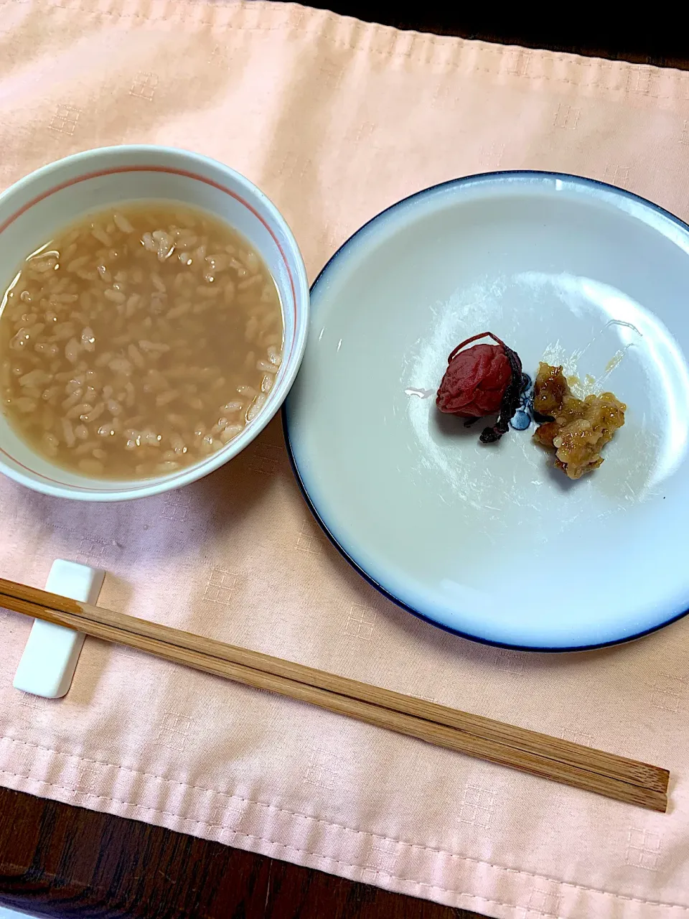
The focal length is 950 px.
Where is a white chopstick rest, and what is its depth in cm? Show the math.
Pixel: (57, 640)
Endpoints: (36, 695), (81, 566)
Span in pixels = sqrt((81 - 36)^2 + (695 - 566)^2) = 137 px
Actual span: about 4.7 cm
Depth = focal length * actual span / span in pixels = 950 * 4.7 / 137 = 32.6 cm
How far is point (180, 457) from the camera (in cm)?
31.6
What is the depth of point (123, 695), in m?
0.326
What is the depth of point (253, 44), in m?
0.384
